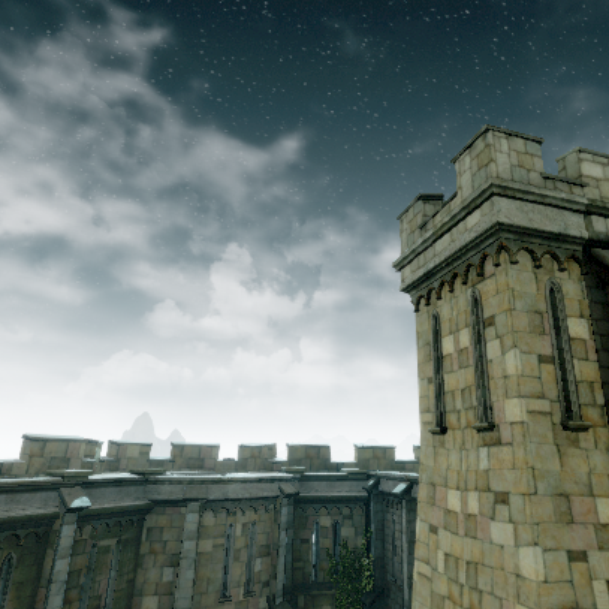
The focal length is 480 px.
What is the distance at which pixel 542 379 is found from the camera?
7673 millimetres

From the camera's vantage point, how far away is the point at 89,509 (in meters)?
16.7

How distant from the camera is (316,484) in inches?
892

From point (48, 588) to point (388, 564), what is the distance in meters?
13.0

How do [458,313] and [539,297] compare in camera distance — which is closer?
[539,297]

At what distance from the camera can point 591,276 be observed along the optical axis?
8.54 m

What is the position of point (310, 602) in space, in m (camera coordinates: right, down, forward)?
(0.39, 12.74, 21.31)

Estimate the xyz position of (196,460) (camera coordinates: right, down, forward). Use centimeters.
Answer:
(-587, 865, 2806)

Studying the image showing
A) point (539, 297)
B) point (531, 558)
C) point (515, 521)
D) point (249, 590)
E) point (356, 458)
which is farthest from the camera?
point (356, 458)

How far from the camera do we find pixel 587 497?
721 cm

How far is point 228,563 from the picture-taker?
19012 millimetres

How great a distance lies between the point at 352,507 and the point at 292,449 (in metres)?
4.92

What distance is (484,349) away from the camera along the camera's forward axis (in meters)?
8.45

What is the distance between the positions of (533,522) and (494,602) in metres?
1.55

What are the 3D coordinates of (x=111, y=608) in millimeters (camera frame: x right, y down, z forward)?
(-6359, 10155, 17338)

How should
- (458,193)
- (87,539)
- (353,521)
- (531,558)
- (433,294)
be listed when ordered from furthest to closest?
1. (353,521)
2. (87,539)
3. (433,294)
4. (458,193)
5. (531,558)

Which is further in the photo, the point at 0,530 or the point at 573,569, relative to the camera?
the point at 0,530

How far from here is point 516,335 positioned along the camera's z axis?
779 cm

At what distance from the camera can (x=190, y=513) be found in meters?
18.6

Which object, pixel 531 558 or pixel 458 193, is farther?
pixel 458 193

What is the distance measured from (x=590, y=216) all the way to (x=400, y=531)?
16274 mm

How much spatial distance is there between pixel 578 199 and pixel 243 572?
58.4 ft

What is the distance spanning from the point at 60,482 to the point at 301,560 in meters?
11.0
